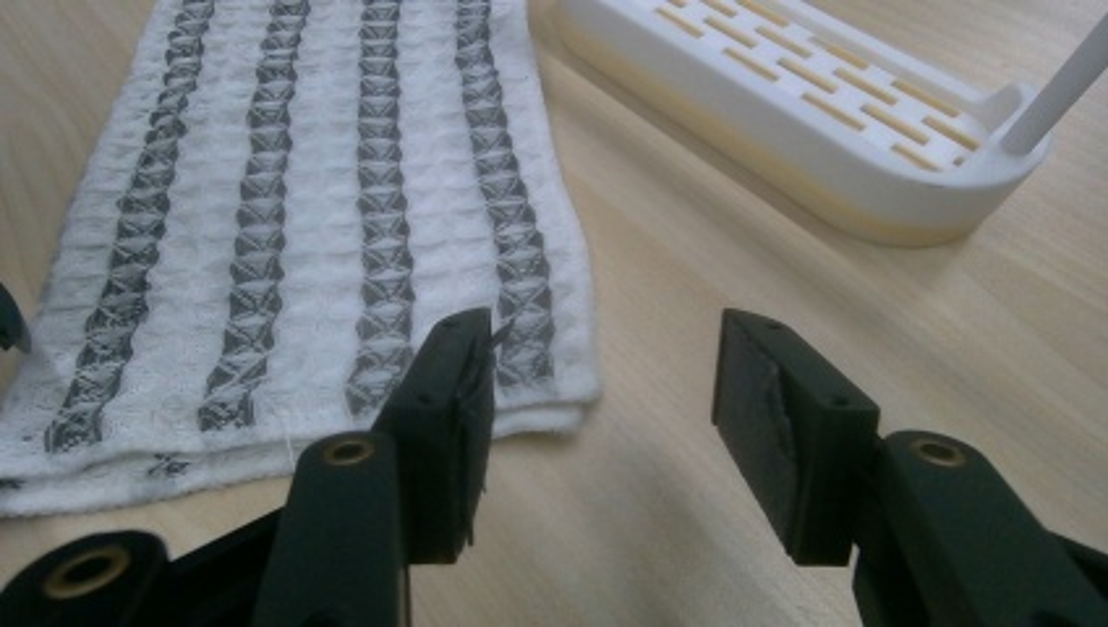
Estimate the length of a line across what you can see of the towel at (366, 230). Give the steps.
Physical size ≈ 14.6 cm
Opposite edges: (54, 262), (574, 210)
Size in the image = √((574 - 54)² + (262 - 210)²) = 523 px
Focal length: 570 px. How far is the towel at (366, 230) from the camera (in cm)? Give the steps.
Depth = focal length · physical size / size in the image = 570 · 14.6 / 523 = 15.9 cm
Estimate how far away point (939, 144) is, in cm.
16.7
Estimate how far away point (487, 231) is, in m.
0.16
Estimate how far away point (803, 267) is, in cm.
15.9
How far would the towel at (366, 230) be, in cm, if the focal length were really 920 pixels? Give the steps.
Depth = focal length · physical size / size in the image = 920 · 14.6 / 523 = 25.7 cm
